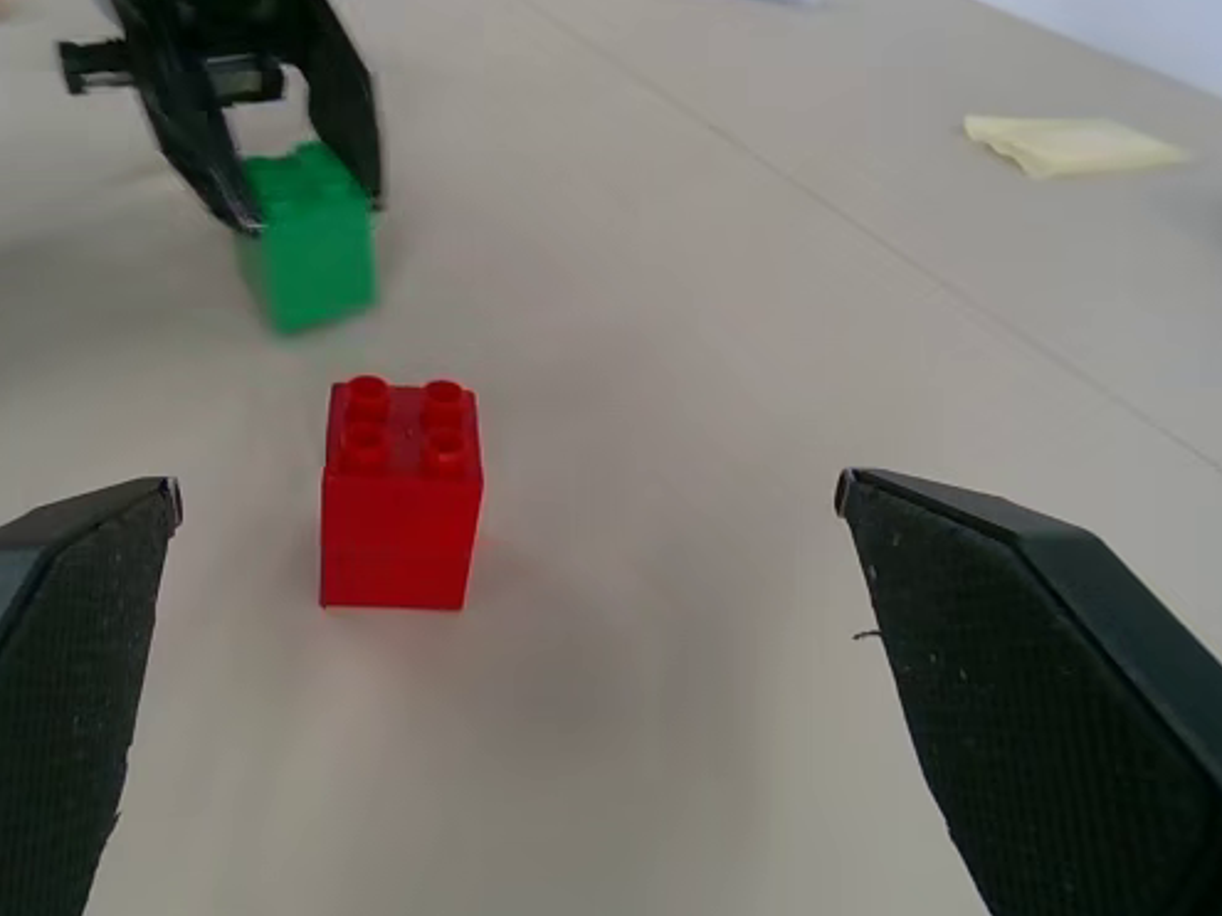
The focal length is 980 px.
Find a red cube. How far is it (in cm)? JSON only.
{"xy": [403, 487], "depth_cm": 18.8}
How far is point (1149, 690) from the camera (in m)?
0.062
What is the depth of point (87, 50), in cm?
28.7
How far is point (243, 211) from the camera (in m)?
0.251
